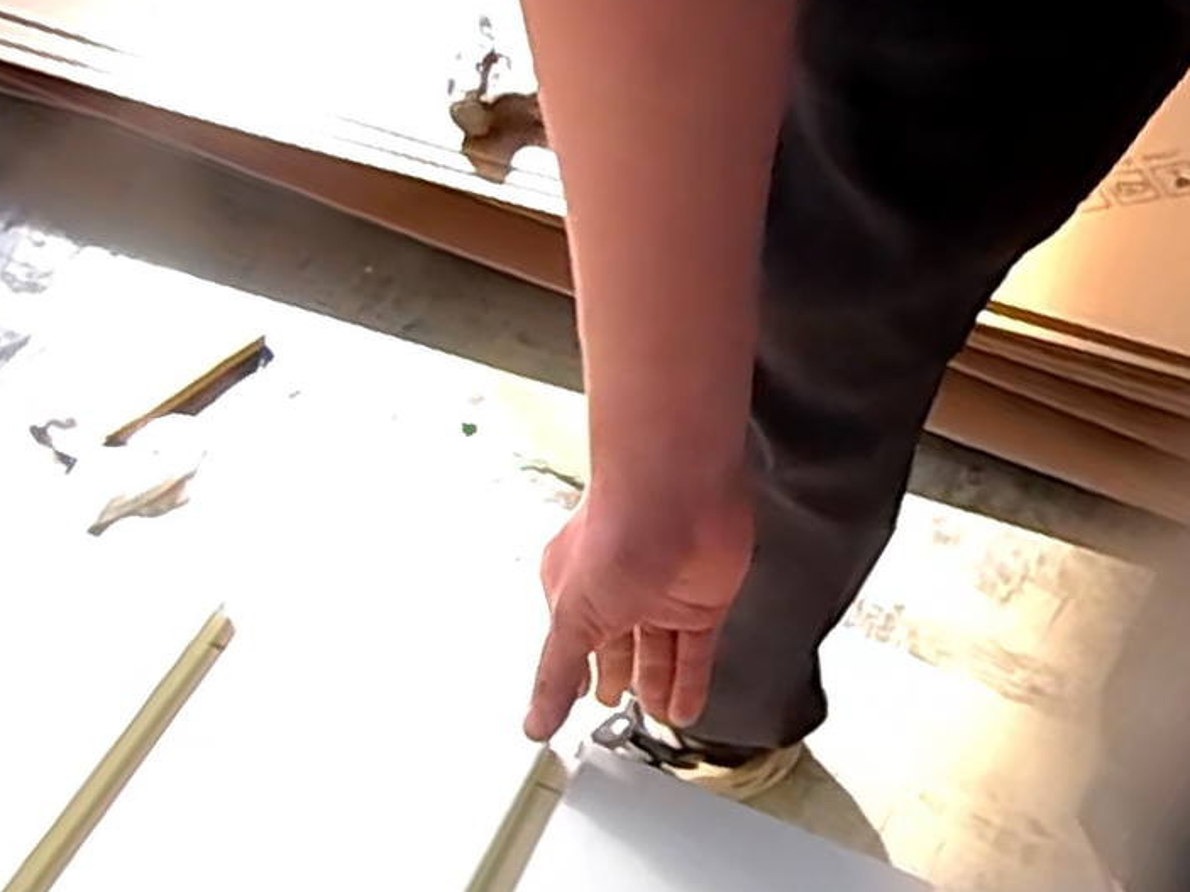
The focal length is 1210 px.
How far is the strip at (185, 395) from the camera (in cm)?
118.6
